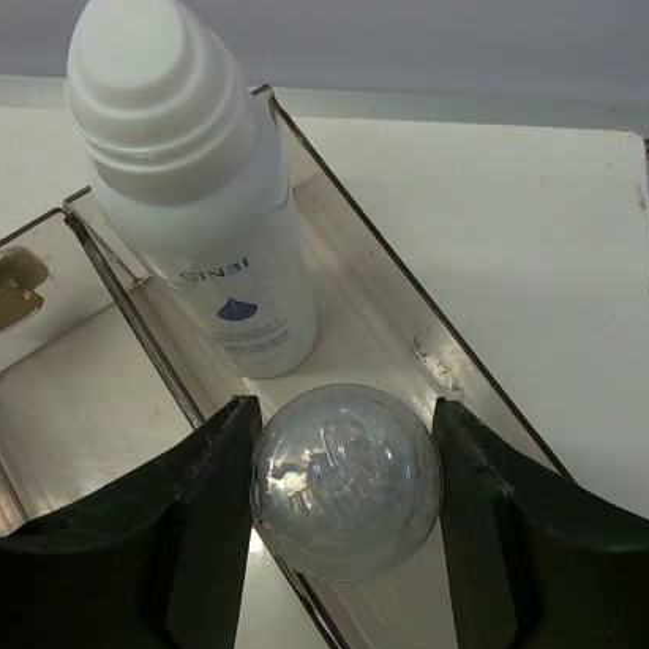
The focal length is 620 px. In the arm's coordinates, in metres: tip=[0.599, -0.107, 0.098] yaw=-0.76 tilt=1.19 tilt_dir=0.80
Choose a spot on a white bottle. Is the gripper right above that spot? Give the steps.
White bottle: at (201, 185)
Going straight down, the gripper lands at: (345, 411)
Gap right in the picture ~ -0.027 m
Gap up in the picture ~ 0.035 m
Picture right, in the arm's axes = (cos(yaw), sin(yaw)) = (cos(-0.76), sin(-0.76)) = (0.725, -0.689)
Picture up, in the arm's axes = (-sin(yaw), cos(yaw)) = (0.689, 0.725)
Move = gap right * picture right + gap up * picture up = -0.027 * (0.725, -0.689) + 0.035 * (0.689, 0.725) = (0.005, 0.044) m
New position = tip + move = (0.599, -0.107) + (0.005, 0.044) = (0.604, -0.063) m
Distance to move = sqrt(0.005**2 + 0.044**2) = 0.044 m
Lined up (within 0.02 m)? 0.044 >= 0.02, so no
